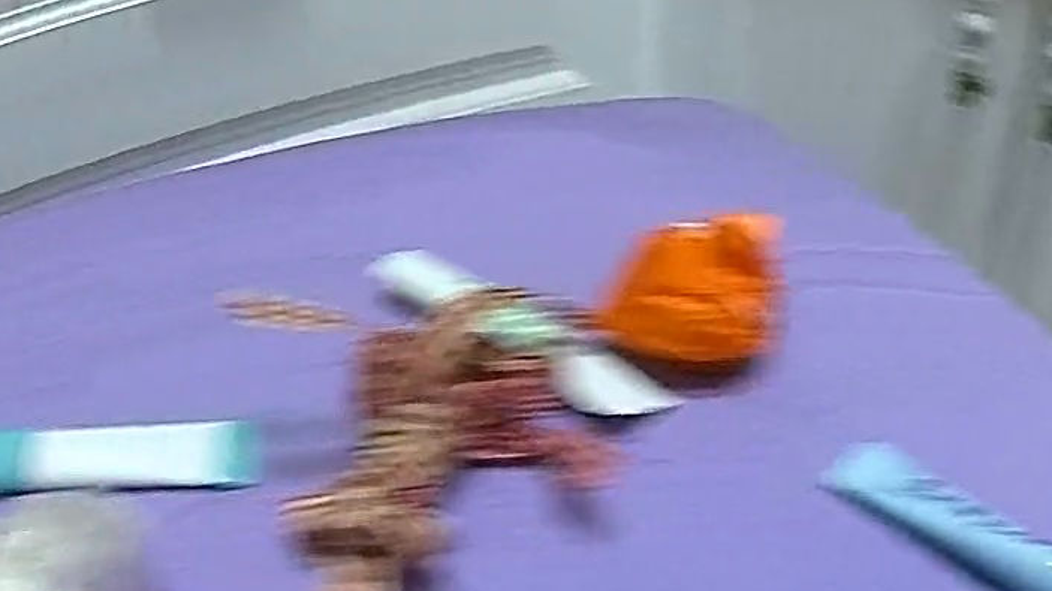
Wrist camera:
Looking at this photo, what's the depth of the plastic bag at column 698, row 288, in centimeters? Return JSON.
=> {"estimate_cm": 22.7}
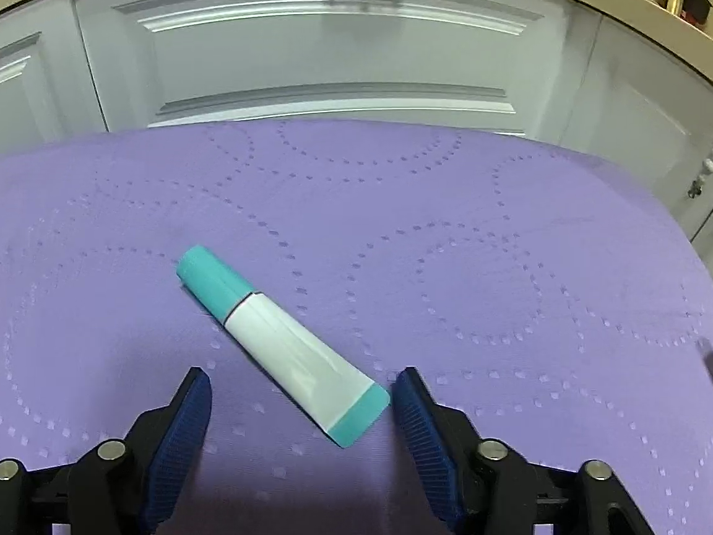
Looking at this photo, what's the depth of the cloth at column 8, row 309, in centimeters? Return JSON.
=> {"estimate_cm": 13.9}
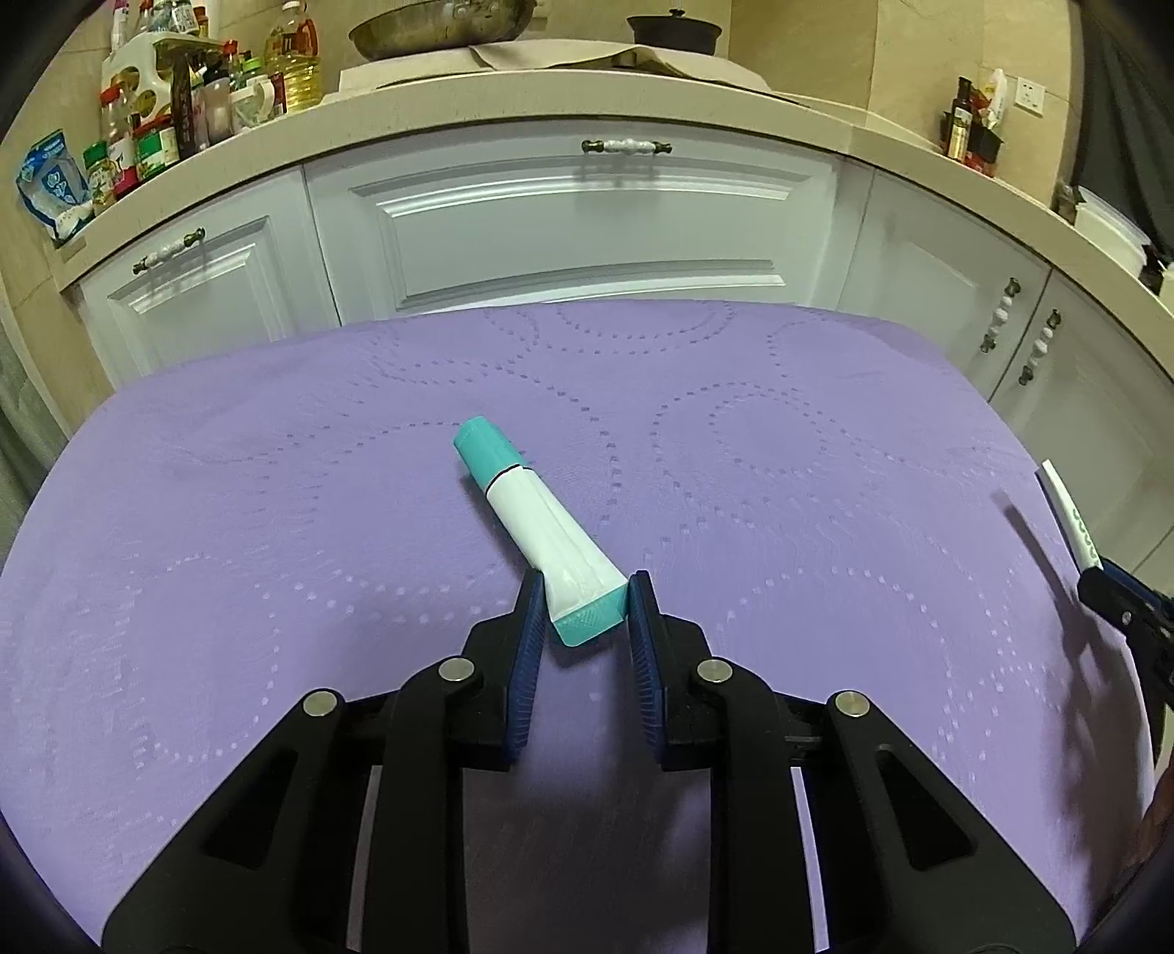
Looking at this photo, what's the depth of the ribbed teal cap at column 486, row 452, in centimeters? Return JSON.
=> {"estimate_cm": 15.4}
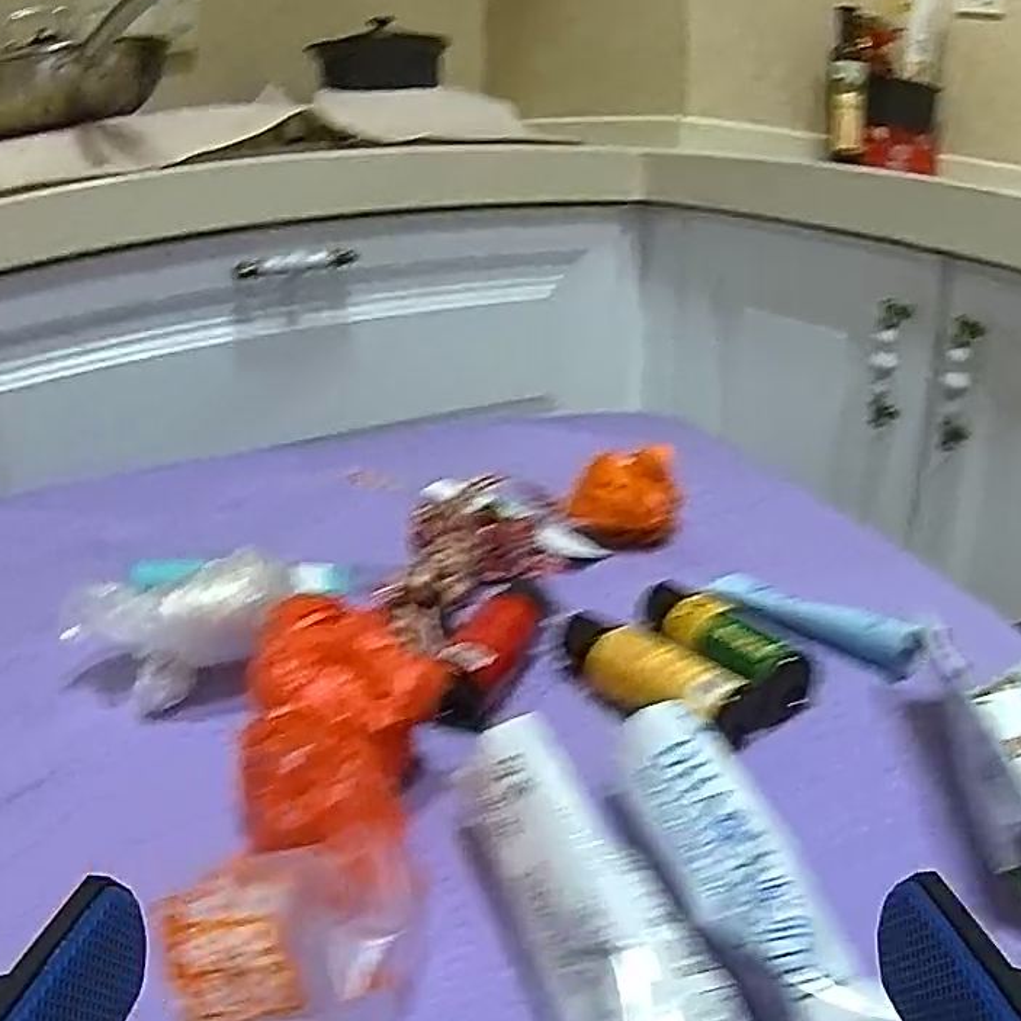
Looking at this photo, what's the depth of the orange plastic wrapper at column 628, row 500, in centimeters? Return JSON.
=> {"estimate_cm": 37.1}
